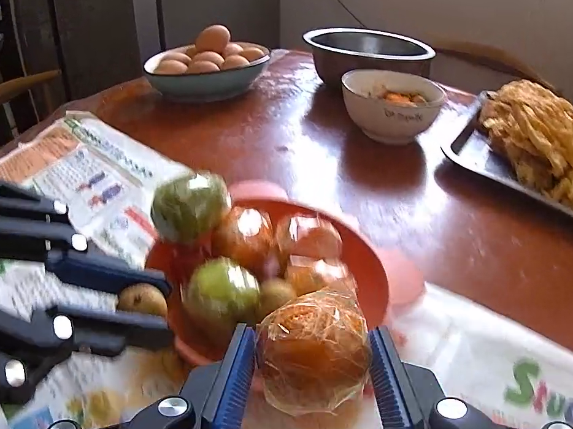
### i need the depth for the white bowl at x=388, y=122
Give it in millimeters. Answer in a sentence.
The z-distance from the camera to the white bowl at x=388, y=122 is 359 mm.

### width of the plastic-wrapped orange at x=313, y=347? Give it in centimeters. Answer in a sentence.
To fit around the plastic-wrapped orange at x=313, y=347, the fingers should spread 3.4 cm.

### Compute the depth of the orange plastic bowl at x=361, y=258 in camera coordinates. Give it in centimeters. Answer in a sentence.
Along the camera's viewing axis, the orange plastic bowl at x=361, y=258 is 23.3 cm out.

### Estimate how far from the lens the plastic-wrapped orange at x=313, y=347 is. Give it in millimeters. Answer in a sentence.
Measured from the camera, the plastic-wrapped orange at x=313, y=347 is 106 mm away.

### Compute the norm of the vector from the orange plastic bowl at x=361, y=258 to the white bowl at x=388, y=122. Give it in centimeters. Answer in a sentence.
Measured point to point, the orange plastic bowl at x=361, y=258 and the white bowl at x=388, y=122 are 18.7 cm apart.

